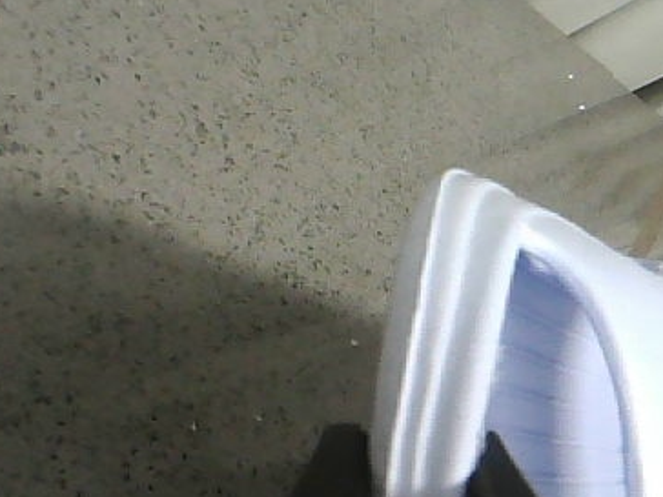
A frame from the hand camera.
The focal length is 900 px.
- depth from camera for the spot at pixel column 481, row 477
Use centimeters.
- 9.7 cm
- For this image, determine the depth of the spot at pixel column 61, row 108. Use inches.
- 10.8 in
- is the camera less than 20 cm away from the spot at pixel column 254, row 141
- no
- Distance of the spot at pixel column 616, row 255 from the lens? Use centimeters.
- 14.8 cm
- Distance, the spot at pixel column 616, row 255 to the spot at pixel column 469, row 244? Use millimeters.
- 38 mm
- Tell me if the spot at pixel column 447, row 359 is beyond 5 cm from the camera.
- yes
